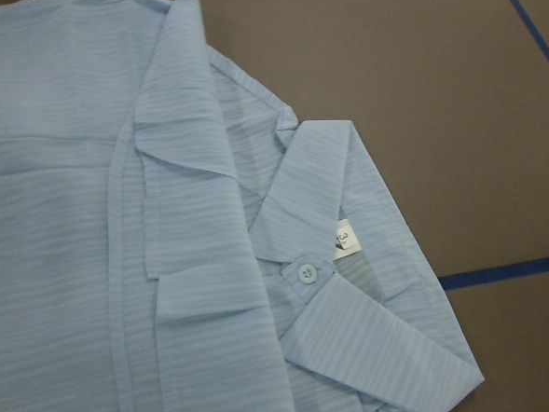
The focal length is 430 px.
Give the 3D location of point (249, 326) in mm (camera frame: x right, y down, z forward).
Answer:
(-15, 72, 256)

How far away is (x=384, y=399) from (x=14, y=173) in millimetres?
276

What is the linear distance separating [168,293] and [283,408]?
9.4cm

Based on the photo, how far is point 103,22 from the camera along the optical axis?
366mm

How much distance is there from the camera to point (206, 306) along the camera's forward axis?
0.259 metres

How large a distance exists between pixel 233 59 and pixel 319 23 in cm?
9.2

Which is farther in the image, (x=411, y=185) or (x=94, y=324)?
(x=411, y=185)

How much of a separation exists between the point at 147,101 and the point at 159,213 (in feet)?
0.321

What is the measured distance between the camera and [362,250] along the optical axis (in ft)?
0.953

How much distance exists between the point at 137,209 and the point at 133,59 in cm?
14.0

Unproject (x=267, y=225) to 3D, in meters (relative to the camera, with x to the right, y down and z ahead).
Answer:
(-0.005, 0.013, 0.293)

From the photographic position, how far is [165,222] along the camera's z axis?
284mm

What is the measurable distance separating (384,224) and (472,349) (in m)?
0.096

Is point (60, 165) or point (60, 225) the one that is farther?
point (60, 165)

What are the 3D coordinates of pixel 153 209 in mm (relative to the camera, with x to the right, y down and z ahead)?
(-81, 2, 288)

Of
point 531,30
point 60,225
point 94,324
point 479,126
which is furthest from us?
point 531,30

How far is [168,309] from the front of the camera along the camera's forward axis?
0.842 ft

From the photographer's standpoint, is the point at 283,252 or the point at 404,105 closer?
the point at 283,252

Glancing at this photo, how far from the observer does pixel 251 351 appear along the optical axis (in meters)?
0.250

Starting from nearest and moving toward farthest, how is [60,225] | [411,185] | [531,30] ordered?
[60,225] → [411,185] → [531,30]

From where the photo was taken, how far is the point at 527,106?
371 mm

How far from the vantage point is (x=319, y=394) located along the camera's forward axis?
24.5 centimetres

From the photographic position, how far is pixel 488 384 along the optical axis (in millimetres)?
259
